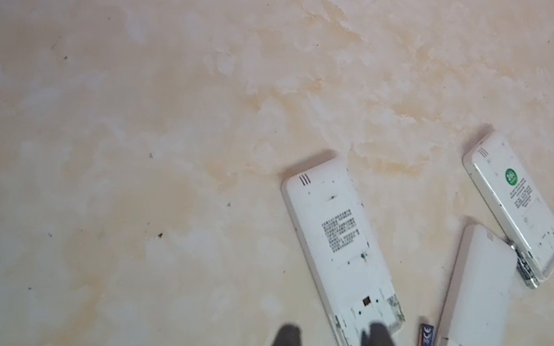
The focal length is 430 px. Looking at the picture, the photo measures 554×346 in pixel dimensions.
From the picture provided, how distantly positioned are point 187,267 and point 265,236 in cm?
5.5

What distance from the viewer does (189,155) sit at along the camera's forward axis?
12.15 inches

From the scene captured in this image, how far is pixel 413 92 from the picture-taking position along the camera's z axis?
38.4 centimetres

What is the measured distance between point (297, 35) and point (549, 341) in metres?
0.343

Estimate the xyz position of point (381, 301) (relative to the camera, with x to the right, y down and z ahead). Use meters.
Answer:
(0.078, 0.086, 0.328)

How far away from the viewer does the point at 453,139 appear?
39.2 cm

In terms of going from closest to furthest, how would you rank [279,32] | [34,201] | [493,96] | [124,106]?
[34,201]
[124,106]
[279,32]
[493,96]

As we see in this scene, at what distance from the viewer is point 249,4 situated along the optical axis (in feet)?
1.120

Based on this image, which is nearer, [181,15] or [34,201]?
[34,201]

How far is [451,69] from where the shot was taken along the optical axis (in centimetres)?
40.5

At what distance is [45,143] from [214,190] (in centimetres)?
10.5

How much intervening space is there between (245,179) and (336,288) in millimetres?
96

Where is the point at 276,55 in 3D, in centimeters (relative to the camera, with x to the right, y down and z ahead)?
(0.1, -9.0, 34.2)

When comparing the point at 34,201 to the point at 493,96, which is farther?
the point at 493,96

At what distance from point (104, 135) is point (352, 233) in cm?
18.0

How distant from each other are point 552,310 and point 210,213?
330mm

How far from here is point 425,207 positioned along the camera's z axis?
0.369 m

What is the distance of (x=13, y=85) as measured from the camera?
0.924 feet

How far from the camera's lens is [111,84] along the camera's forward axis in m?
0.299

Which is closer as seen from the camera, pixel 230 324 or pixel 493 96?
pixel 230 324

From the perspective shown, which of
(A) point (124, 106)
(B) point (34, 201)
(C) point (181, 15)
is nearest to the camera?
(B) point (34, 201)

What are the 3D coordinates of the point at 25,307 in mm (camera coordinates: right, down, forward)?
(-135, 66, 270)

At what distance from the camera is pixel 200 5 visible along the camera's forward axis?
0.327m
